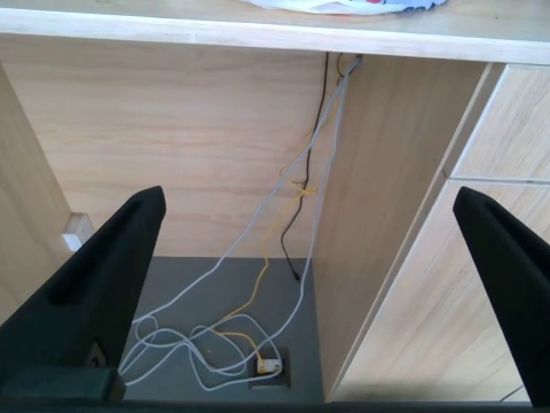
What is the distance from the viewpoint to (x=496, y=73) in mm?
317

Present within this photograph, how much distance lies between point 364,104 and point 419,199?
0.295 m

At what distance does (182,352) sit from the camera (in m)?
1.099

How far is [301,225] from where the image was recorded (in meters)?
1.181

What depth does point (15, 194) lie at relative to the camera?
2.906 ft

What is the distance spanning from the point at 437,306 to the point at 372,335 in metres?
0.132

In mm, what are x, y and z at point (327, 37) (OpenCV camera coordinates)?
(39, -123, 282)

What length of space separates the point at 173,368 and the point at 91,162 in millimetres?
600

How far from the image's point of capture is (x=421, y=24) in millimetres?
301

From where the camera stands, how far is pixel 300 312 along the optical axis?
117.3 cm

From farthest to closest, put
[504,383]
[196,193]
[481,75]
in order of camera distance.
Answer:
1. [196,193]
2. [504,383]
3. [481,75]

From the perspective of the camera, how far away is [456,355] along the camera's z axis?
72.6 cm

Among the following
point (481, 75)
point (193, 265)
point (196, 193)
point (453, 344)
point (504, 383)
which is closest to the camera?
point (481, 75)

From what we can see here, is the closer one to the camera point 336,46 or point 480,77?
point 336,46

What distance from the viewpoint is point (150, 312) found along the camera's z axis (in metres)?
1.172

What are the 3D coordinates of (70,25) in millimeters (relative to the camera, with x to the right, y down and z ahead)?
(-143, -127, 277)

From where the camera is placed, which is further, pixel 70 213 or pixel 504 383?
pixel 70 213

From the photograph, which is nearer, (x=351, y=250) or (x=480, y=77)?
(x=480, y=77)

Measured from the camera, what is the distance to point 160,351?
1.099 m

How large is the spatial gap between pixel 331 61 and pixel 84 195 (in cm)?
77.0

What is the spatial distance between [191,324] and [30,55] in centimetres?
78.6

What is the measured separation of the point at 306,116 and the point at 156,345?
2.510ft

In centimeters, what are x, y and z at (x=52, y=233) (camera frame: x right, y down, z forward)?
(-58.7, 7.2, 103.7)
